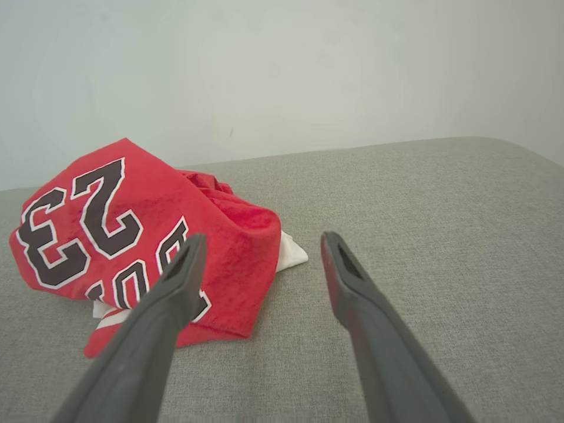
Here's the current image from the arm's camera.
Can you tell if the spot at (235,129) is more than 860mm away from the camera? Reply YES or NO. NO
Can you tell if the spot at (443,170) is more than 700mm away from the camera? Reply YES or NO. NO
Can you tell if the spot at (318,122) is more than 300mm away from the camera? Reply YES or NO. YES
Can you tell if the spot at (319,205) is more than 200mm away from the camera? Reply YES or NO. YES
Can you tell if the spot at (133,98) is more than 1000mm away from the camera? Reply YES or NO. NO
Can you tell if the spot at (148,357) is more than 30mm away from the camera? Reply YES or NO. YES
